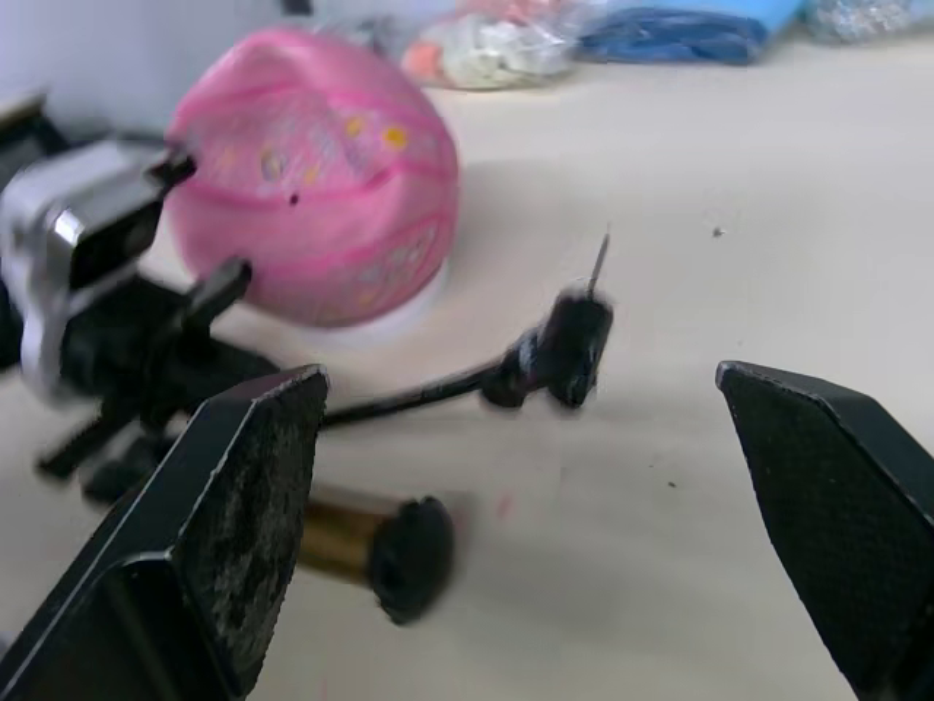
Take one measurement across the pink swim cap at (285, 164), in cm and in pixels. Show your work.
Actual span ≈ 17.7 cm
Endpoints: (177, 110), (448, 246)
Apparent span = √((448 - 177)² + (246 - 110)²) = 303 px
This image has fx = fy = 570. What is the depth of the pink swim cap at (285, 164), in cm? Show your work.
Distance = focal length · actual span / apparent span = 570 · 17.7 / 303 = 33.3 cm
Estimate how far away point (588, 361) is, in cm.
14.3
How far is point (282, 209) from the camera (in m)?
0.325
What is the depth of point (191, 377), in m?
0.235
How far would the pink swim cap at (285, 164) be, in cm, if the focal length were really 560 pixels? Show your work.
Distance = focal length · actual span / apparent span = 560 · 17.7 / 303 = 32.7 cm
